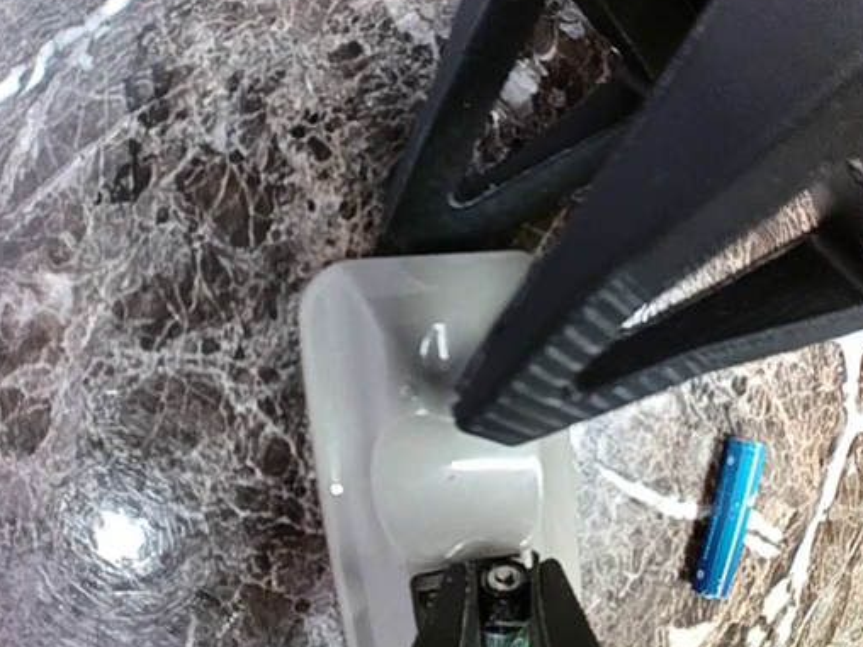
Q1. Left of the end effector or right of it, where's the blue battery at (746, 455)?
A1. right

Q2. what depth is the blue battery at
No need to be exact.
A2. 133mm

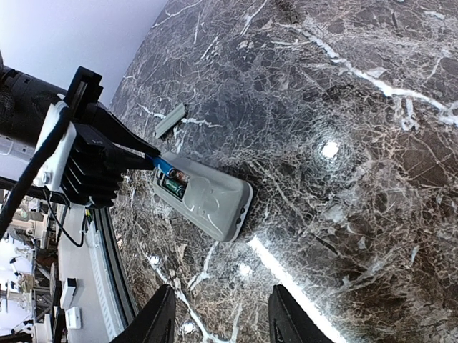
Q3. Left of the end effector or right of it, where's the battery at (172, 185)?
A3. left

Q4. what depth is the battery at (172, 185) at
No need to be exact.
A4. 230mm

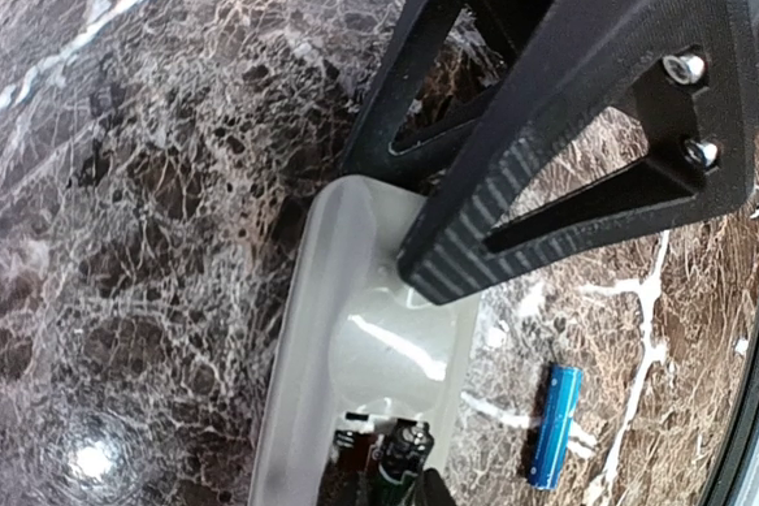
Q5. Left of the end effector or right of it, where's the blue battery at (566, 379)?
A5. right

Q6. what depth is the blue battery at
No need to be exact.
A6. 134mm

